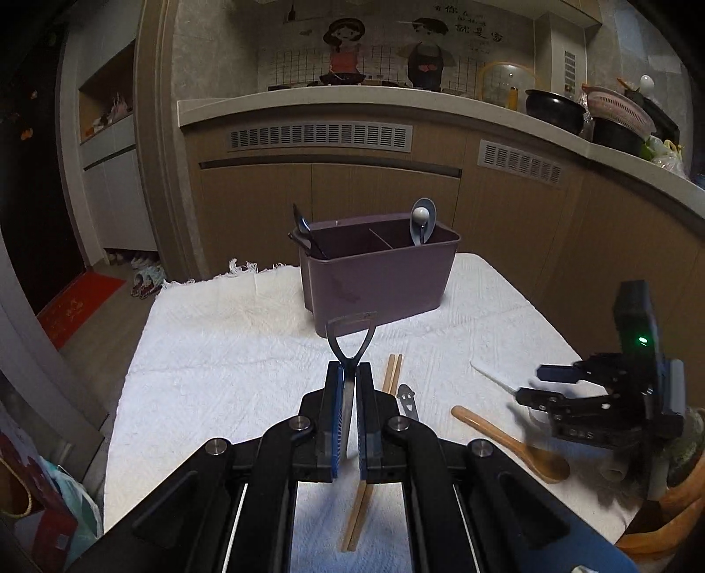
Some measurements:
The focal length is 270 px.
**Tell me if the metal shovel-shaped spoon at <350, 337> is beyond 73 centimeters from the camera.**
No.

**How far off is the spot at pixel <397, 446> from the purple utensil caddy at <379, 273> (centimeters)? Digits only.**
22.2

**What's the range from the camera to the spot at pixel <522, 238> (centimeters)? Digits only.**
73.2

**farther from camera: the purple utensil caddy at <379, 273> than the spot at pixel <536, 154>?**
No.

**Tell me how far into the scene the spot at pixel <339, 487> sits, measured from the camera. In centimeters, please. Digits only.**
18.1

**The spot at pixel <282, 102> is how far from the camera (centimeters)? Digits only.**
61.0

